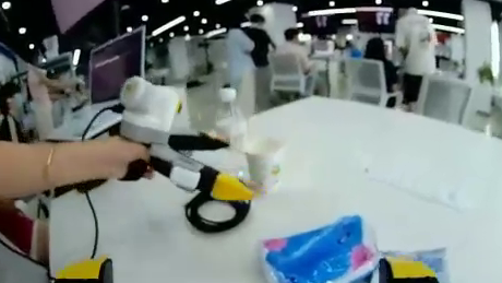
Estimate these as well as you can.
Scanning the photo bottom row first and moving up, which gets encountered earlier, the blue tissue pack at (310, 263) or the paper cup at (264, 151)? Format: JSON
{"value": "the blue tissue pack"}
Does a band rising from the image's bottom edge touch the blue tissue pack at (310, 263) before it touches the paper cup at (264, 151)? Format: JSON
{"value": "yes"}
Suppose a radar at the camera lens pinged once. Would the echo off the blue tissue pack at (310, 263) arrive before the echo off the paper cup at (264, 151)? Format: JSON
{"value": "yes"}
